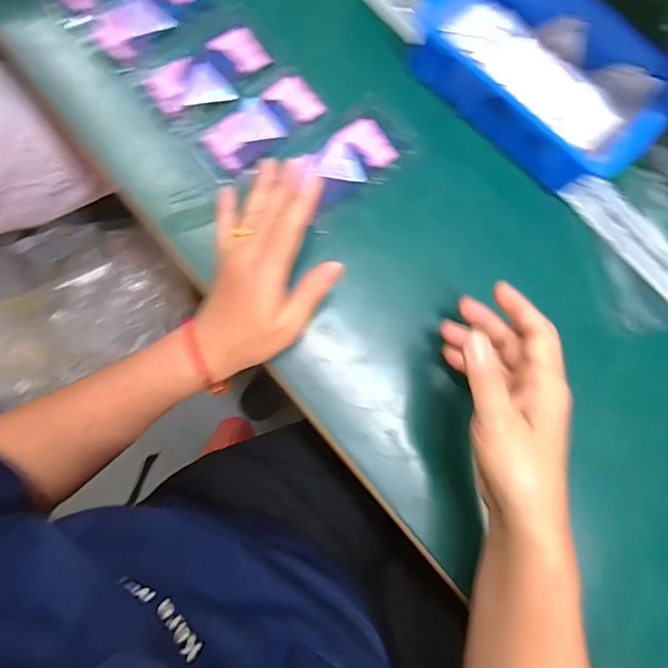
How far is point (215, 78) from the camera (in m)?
0.446
